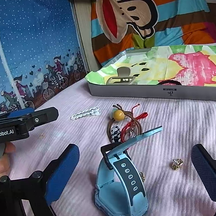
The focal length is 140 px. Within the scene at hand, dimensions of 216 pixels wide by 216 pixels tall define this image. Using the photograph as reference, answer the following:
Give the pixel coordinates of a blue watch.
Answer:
(122, 188)

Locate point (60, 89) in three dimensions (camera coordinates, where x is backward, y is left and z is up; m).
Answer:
(-1.041, 0.381, 0.144)

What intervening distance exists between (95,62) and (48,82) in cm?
70.7

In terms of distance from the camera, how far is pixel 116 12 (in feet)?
3.985

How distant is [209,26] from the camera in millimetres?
923

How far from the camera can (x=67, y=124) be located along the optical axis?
24.4 cm

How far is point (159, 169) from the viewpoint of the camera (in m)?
0.141

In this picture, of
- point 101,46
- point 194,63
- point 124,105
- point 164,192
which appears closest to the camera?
point 164,192

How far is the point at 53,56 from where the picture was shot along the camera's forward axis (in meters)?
0.947

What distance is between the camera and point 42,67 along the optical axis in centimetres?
88.1

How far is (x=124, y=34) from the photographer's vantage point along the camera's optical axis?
1.208 m

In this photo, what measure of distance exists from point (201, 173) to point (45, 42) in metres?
1.103

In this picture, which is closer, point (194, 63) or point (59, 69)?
point (194, 63)

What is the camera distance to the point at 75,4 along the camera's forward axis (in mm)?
1089

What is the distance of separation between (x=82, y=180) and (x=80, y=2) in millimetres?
1563

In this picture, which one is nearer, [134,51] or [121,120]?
[121,120]

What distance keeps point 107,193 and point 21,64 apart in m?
0.921

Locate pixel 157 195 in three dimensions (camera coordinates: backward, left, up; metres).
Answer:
(-0.117, -0.048, -0.092)
